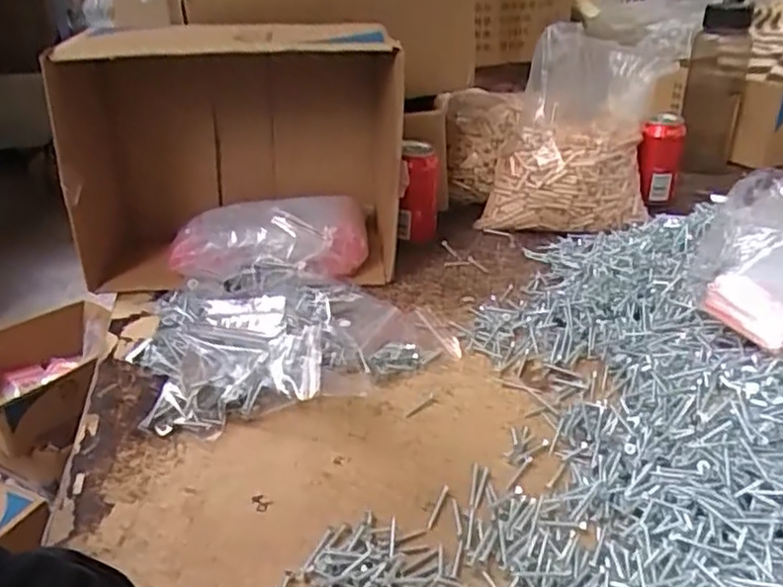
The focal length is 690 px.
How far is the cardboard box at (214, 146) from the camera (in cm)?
70.9
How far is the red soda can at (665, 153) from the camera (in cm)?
91.3
